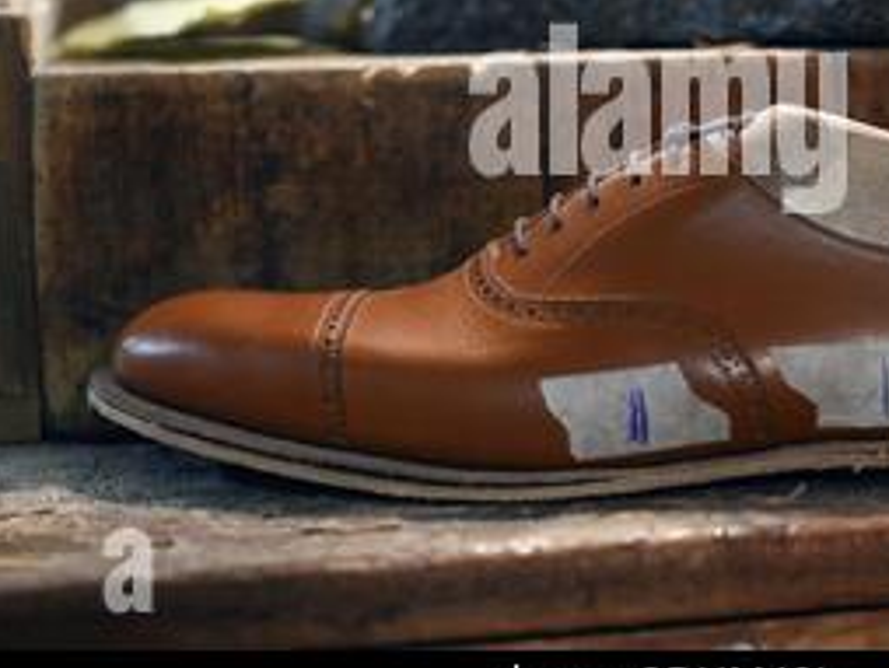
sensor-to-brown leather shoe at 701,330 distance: 73 cm
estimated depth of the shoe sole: 73 cm
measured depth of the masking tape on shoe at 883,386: 73 cm
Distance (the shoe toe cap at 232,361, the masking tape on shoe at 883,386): 18 cm
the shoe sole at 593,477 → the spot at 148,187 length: 18 cm
